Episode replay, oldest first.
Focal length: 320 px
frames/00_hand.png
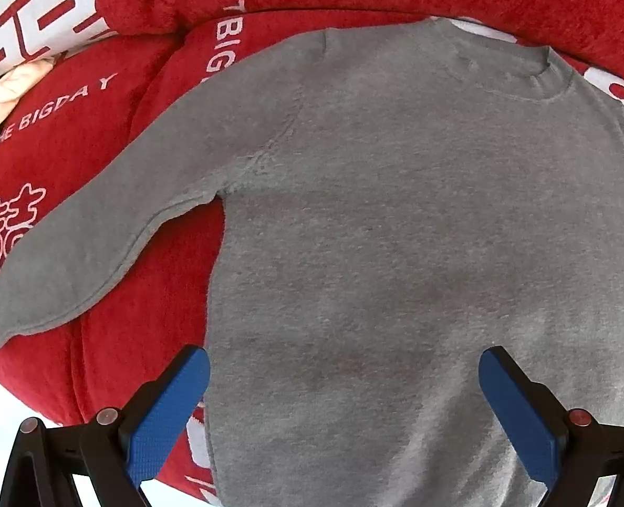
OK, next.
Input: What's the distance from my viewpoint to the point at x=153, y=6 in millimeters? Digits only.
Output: 259
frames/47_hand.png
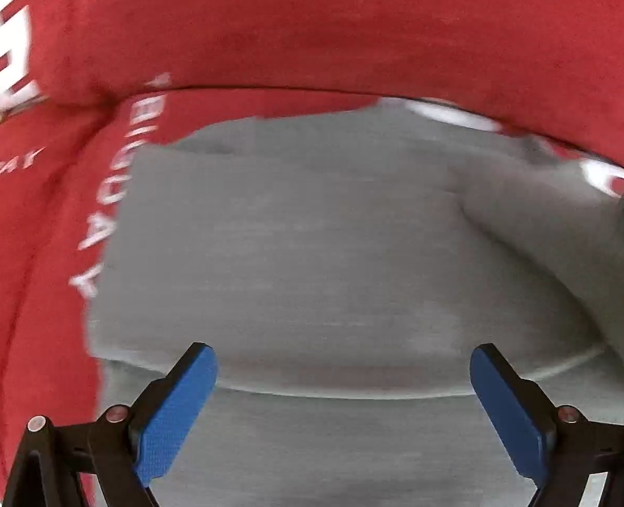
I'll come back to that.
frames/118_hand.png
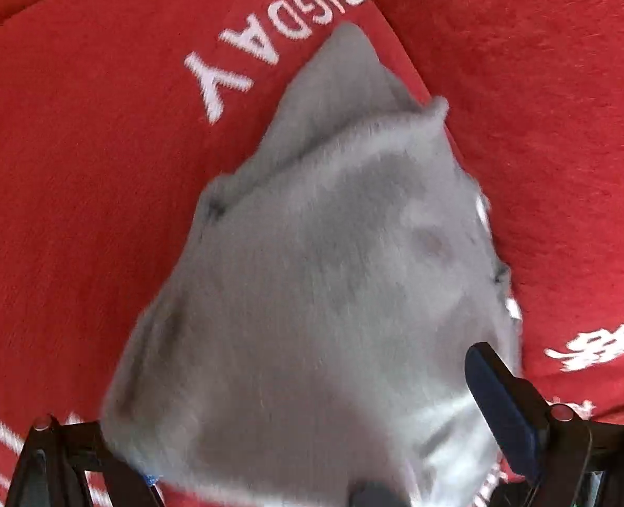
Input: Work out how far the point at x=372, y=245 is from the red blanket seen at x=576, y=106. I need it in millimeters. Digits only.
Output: 215
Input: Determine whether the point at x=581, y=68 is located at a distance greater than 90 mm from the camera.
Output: yes
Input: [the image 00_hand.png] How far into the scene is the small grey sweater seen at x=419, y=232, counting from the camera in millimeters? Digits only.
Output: 207
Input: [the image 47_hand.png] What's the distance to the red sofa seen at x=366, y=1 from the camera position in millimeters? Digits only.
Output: 153
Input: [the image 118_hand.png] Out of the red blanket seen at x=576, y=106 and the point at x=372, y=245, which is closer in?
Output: point at x=372, y=245
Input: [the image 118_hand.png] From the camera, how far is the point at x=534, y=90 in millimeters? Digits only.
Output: 188
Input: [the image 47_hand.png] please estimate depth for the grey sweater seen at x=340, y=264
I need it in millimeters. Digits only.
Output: 182
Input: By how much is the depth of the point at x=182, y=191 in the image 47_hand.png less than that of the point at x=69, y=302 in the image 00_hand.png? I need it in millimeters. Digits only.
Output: 62
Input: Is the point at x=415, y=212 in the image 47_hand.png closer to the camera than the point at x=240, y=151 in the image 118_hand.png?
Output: no
